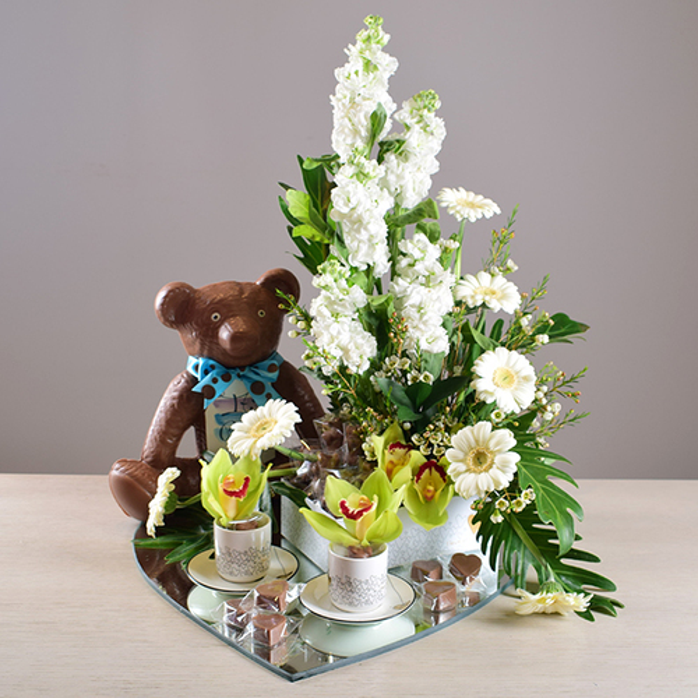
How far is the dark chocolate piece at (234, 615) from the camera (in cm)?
77.0
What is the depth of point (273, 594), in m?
0.785
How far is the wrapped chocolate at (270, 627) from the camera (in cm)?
73.3
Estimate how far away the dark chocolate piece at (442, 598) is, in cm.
81.3
